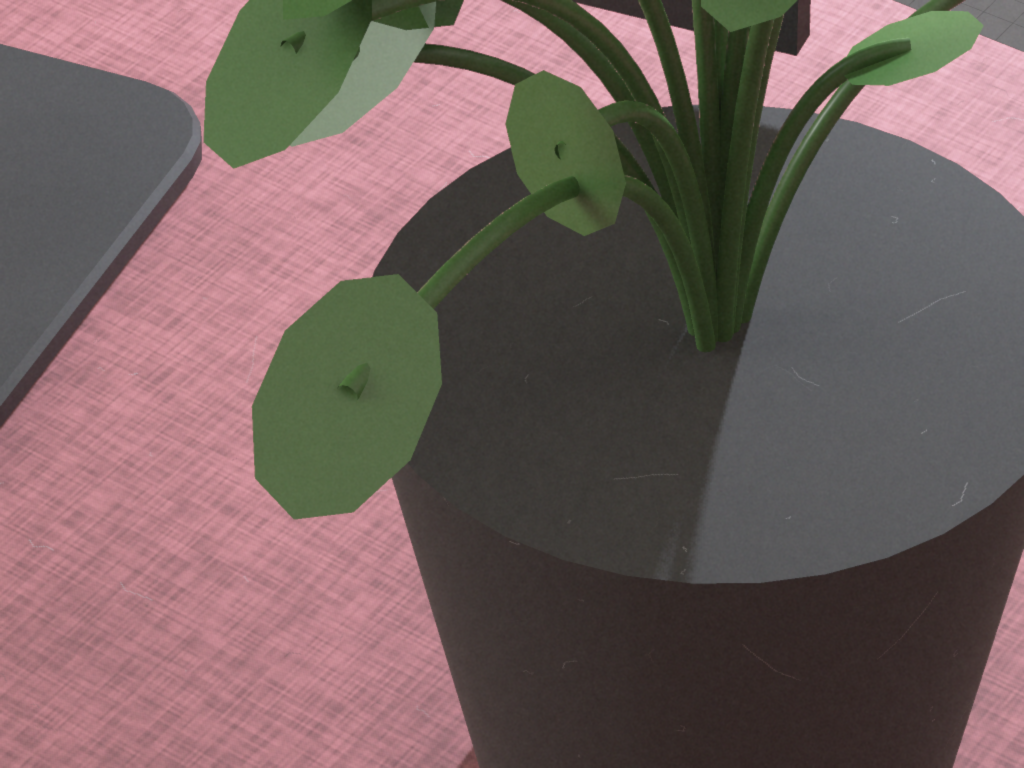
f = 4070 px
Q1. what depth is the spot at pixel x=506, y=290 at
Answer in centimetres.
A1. Maybe 85 cm.

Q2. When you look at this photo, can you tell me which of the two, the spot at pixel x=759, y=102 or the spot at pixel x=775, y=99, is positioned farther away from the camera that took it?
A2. Probably the spot at pixel x=775, y=99.

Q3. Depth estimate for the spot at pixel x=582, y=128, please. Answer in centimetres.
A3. Looks like 73 cm.

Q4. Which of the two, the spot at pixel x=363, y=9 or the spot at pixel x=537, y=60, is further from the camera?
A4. The spot at pixel x=537, y=60.

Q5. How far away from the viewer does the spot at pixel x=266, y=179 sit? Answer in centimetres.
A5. Close to 109 cm.

